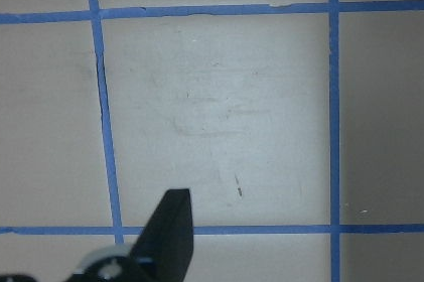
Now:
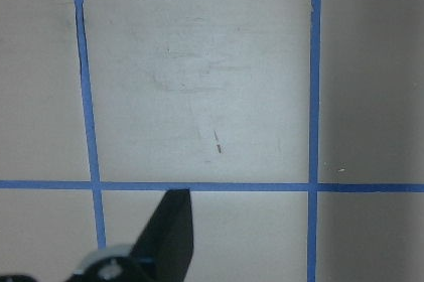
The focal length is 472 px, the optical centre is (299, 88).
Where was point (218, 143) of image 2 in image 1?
[238, 186]
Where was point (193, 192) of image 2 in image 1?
[215, 236]
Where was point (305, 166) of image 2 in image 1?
[327, 208]
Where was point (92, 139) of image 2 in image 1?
[113, 185]
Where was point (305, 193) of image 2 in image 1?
[327, 235]
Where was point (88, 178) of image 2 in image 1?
[110, 223]
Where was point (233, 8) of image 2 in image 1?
[251, 53]
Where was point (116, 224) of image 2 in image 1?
hidden
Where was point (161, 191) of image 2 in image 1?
hidden
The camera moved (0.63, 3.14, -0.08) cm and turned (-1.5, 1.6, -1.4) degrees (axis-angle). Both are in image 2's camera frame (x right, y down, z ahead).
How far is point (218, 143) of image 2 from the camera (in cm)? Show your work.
In image 1: (238, 186)
Lens distortion: small
Without the rotation = (238, 186) rotated by (1.5, -1.6, 1.4) degrees = (223, 172)
Parallax in y = 172 - 143 = 29 px
Pixels from centre = 172 - 88 = 84 px
Depth = (focal length * move down - pixels from centre * move ahead) / parallax = (472 * 3.14 - 84 * (-0.08)) / 29 = (1482.08 - (-6.72)) / 29 = 1488.8 / 29 = 51.3 cm
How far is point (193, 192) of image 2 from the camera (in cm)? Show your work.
In image 1: (215, 236)
Lens distortion: small
Without the rotation = (215, 236) rotated by (1.5, -1.6, 1.4) degrees = (199, 221)
Parallax in y = 221 - 192 = 29 px
Pixels from centre = 221 - 88 = 133 px
Depth = (focal length * move down - pixels from centre * move ahead) / parallax = (472 * 3.14 - 133 * (-0.08)) / 29 = (1482.08 - (-10.64)) / 29 = 1492.72 / 29 = 51.5 cm
